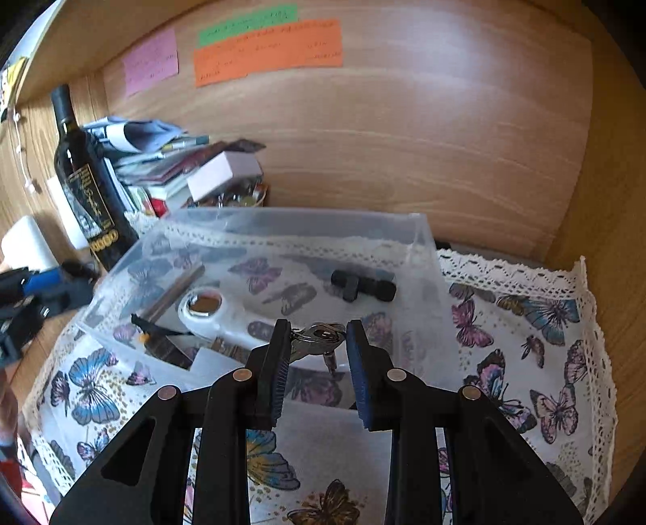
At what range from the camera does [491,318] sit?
0.623 ft

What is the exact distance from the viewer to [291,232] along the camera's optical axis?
257 mm

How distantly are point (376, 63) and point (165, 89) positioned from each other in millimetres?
310

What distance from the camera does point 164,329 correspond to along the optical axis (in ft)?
0.580

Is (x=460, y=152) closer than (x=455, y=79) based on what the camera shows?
No

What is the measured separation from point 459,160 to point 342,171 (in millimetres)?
144

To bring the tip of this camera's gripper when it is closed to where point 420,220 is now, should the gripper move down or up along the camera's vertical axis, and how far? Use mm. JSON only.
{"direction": "up", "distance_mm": 74}

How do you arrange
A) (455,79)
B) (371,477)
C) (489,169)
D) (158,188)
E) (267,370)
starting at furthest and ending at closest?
(158,188)
(489,169)
(455,79)
(371,477)
(267,370)

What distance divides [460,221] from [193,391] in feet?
1.071

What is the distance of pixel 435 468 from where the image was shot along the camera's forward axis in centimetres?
4.0

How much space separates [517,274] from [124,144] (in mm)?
481

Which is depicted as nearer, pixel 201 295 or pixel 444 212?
pixel 201 295

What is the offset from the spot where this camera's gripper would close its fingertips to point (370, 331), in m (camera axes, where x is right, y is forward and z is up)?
(0.043, 0.069, -0.015)

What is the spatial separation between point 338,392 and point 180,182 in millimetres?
295

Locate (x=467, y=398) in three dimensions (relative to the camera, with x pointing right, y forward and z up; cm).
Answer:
(4.9, 6.2, -4.2)

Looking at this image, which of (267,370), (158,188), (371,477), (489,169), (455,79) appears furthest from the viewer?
(158,188)

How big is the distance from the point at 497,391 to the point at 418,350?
0.262 ft

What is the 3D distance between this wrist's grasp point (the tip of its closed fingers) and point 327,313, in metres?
0.086

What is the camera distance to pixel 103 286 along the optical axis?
25.0 centimetres

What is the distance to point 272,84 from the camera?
0.236 meters

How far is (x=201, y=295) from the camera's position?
0.187 meters

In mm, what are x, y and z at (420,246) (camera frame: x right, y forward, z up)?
(81, 184, 17)

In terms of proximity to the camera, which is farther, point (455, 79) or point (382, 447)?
point (455, 79)

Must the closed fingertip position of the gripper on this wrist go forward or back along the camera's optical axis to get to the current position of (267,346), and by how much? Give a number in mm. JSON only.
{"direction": "back", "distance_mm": 31}

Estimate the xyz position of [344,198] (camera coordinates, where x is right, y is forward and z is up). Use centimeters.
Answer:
(3.6, 31.6, 9.2)

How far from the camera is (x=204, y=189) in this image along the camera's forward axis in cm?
27.2

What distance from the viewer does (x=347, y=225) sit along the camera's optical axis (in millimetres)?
221
